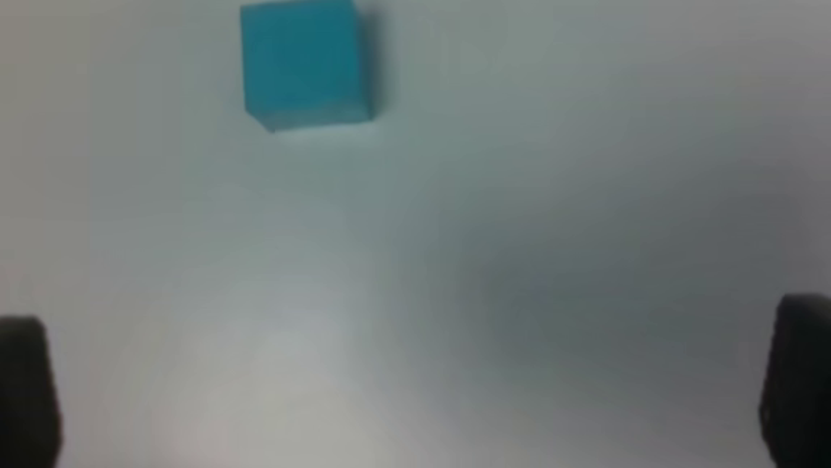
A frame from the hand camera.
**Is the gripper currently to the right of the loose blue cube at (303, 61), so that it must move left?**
yes

